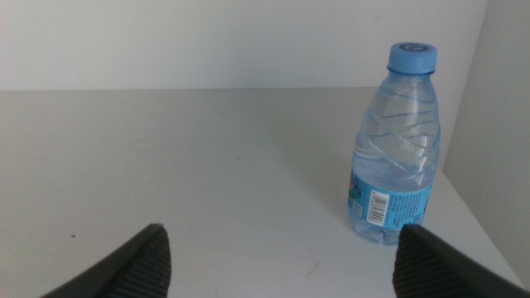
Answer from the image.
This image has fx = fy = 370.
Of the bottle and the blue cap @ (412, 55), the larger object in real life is the bottle.
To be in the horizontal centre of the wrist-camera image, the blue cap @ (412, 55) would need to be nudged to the left.
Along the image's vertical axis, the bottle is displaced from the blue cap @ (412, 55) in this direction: down.
